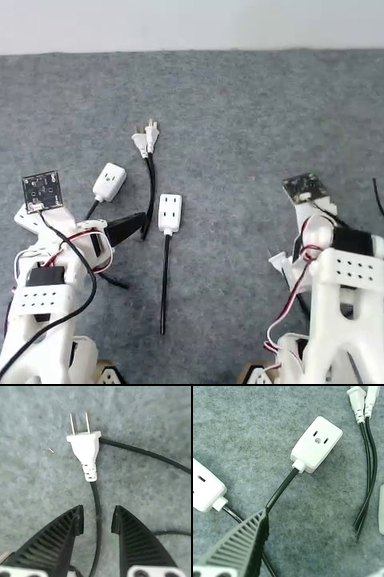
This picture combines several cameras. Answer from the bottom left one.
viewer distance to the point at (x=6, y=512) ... 171 mm.
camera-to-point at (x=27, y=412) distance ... 140 mm.
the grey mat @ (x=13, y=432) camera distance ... 144 mm.
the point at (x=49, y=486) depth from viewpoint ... 162 mm.
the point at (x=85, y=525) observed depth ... 180 mm.
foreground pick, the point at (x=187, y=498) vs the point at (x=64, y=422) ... The point at (x=64, y=422).
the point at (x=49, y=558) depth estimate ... 83 mm.
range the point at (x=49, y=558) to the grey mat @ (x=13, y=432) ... 104 mm.
